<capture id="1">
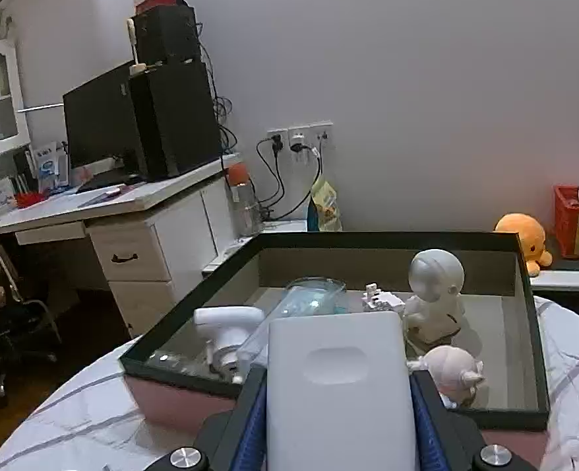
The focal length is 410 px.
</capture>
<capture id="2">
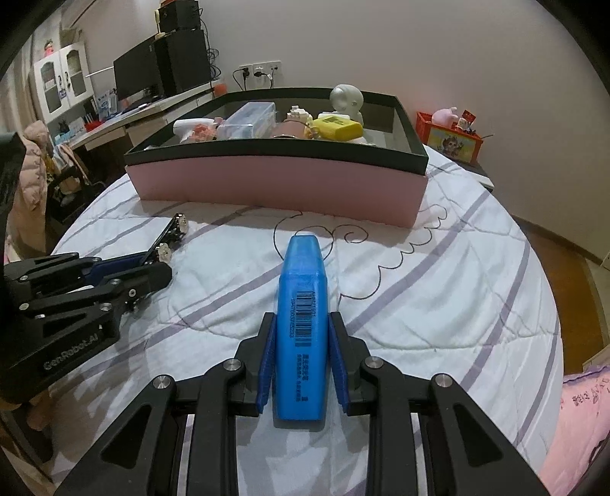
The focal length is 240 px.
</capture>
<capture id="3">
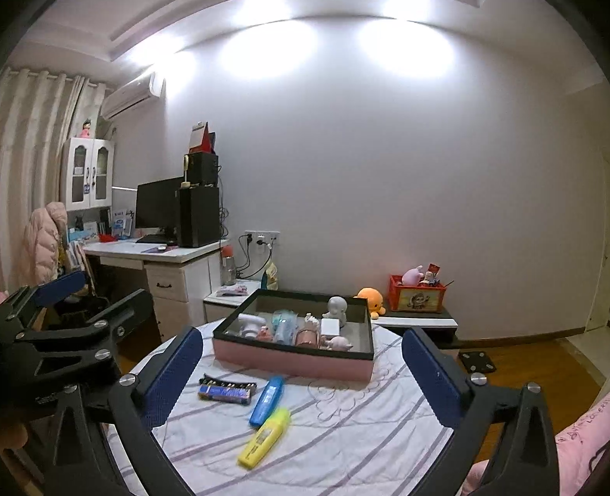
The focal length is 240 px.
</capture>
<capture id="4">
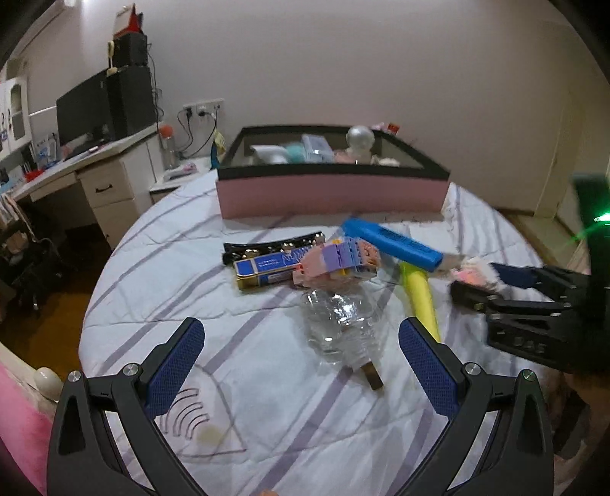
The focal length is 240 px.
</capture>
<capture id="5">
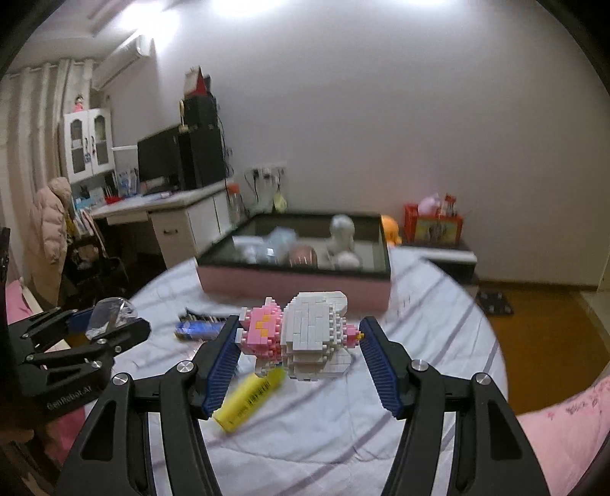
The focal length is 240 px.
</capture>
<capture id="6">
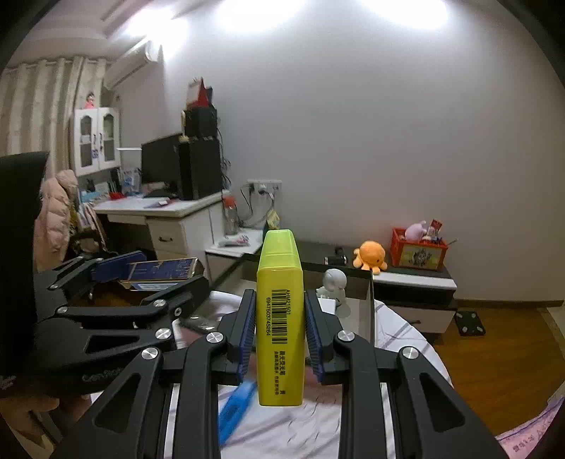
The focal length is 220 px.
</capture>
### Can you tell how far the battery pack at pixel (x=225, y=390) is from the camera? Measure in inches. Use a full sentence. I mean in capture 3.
The depth at the battery pack at pixel (x=225, y=390) is 11.5in.

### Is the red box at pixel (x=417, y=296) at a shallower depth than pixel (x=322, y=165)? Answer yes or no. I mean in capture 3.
Yes.

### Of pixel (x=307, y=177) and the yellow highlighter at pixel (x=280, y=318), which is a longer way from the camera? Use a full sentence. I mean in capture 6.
Comparing pixel (x=307, y=177) with the yellow highlighter at pixel (x=280, y=318), the object at greater depth is pixel (x=307, y=177).

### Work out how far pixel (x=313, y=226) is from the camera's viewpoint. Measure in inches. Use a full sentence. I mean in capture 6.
The camera is separated from pixel (x=313, y=226) by 54.8in.

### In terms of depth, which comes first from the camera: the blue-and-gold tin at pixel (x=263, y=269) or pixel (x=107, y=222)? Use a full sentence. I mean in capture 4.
Comparing the blue-and-gold tin at pixel (x=263, y=269) and pixel (x=107, y=222), the smaller distance from the camera belongs to the blue-and-gold tin at pixel (x=263, y=269).

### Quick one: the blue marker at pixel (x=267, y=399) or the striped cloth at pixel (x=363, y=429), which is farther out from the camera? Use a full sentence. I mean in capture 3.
Between the striped cloth at pixel (x=363, y=429) and the blue marker at pixel (x=267, y=399), the object deeper in the scene is the blue marker.

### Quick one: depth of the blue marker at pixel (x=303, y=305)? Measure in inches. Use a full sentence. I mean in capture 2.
From the lens, the blue marker at pixel (x=303, y=305) is about 4.4in away.

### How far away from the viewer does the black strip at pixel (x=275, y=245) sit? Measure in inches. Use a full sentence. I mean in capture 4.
The black strip at pixel (x=275, y=245) appears at a camera distance of 7.8in.

